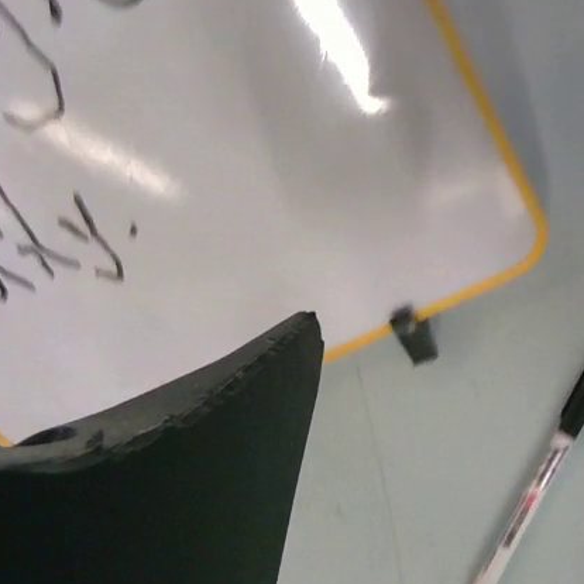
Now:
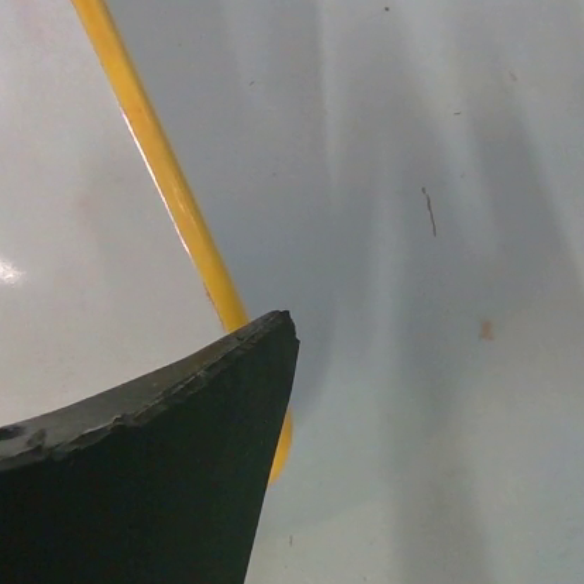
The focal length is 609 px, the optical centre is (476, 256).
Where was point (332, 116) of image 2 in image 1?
[513, 25]
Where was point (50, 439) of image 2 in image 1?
on the gripper
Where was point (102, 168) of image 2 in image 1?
hidden
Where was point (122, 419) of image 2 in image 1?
on the gripper
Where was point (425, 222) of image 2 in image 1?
out of view
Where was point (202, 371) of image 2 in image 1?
on the gripper
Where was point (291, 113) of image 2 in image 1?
[483, 27]
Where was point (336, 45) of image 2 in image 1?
out of view
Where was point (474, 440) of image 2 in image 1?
out of view
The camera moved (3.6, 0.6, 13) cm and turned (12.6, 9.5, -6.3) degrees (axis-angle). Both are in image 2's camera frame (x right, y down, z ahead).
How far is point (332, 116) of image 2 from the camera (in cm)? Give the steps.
In image 1: (513, 25)
Lens distortion: small
Without the rotation = (513, 25) rotated by (-12.6, -9.5, 6.3) degrees = (429, 168)
Disparity in x = 429 - 332 = 97 px
Pixels from centre = 429 - 476 = -47 px
Depth = (focal length * move right - pixels from centre * move ahead) / disparity = (609 * 3.6 - (-47) * 13) / 97 = (2192.4 - (-611)) / 97 = 2803.4 / 97 = 28.9 cm
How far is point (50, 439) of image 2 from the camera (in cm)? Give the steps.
In image 1: it moves with the camera, so can't triangulate
Depth ≈ 7.4 cm
